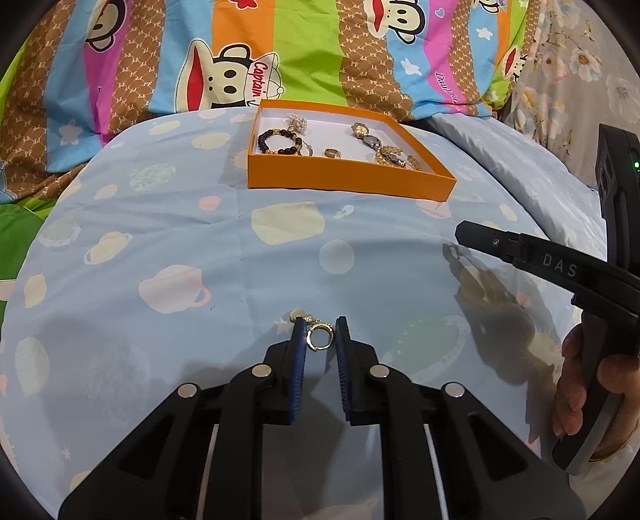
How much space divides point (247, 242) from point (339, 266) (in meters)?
0.06

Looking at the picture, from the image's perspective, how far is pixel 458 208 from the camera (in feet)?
0.79

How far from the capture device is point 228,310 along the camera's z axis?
12.9 centimetres

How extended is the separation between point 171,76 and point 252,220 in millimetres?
424

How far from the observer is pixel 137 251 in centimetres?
14.0

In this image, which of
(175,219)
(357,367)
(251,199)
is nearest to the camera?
(357,367)

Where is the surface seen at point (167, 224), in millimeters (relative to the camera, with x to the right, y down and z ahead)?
(-116, -27, 160)

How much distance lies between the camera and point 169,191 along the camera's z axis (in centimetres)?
18.4

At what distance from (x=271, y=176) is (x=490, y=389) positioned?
0.746 feet

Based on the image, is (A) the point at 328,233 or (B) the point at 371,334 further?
(A) the point at 328,233

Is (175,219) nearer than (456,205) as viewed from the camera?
Yes

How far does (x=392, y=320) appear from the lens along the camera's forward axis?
0.460ft

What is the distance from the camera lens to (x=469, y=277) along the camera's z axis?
17.3 centimetres

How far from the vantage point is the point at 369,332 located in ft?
0.44

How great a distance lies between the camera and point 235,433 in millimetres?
49

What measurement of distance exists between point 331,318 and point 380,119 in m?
0.35

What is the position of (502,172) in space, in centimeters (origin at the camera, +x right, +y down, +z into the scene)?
(32.7, -15.8, 33.1)
